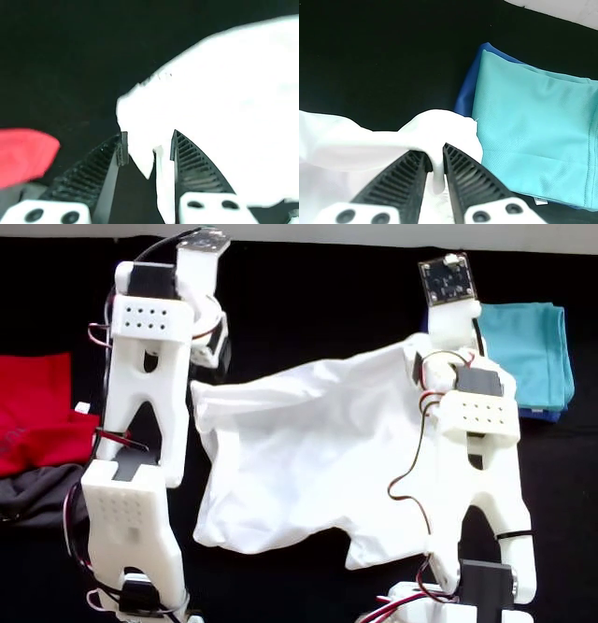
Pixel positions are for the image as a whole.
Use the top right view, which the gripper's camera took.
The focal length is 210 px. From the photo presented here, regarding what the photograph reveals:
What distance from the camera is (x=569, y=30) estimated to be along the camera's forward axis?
1.104 ft

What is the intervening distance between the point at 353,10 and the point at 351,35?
37 mm

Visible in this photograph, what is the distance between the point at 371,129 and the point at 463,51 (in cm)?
15.4

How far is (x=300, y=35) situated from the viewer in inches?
9.60

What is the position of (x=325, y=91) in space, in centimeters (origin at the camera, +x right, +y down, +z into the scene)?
(-14.0, -2.2, 23.2)

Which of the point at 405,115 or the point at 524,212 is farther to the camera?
the point at 405,115

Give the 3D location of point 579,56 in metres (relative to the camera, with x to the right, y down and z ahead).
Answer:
(0.193, -0.085, 0.325)

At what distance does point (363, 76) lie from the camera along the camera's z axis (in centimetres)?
24.6

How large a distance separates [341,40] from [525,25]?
255 millimetres

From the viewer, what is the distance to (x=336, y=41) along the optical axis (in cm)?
25.1

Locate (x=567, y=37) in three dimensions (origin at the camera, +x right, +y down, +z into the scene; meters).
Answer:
(0.177, -0.116, 0.331)

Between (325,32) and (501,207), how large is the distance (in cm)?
27.7

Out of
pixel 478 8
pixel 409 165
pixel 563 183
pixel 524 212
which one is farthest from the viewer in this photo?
pixel 478 8

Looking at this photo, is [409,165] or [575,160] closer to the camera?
[409,165]

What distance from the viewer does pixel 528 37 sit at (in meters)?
0.315

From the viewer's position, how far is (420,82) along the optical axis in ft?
0.848

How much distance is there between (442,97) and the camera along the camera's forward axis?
0.259 meters

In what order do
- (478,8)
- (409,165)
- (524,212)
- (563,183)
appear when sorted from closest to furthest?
(524,212), (409,165), (563,183), (478,8)

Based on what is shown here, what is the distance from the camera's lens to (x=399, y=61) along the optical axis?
0.260m

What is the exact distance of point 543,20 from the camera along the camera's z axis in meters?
0.331

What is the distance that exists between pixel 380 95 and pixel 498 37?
0.183 meters

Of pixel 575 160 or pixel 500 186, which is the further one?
pixel 575 160
